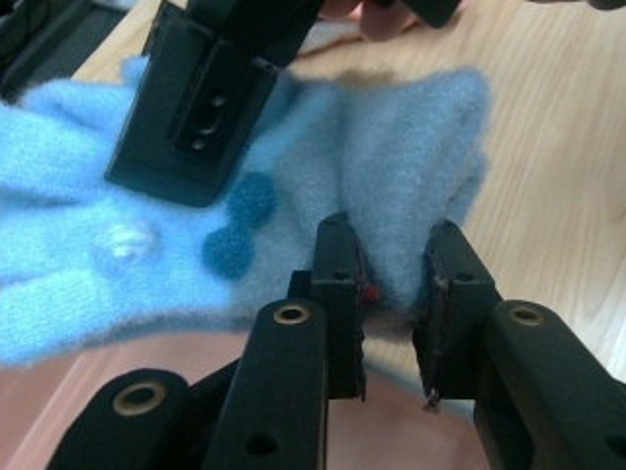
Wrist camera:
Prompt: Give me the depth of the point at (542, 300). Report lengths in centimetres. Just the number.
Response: 21.6

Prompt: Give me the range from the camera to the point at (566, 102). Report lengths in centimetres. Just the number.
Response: 26.4

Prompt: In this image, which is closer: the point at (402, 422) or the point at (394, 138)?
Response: point at (394, 138)

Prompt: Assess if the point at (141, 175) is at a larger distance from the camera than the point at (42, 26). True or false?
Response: false

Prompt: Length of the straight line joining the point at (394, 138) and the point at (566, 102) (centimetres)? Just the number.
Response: 23.4

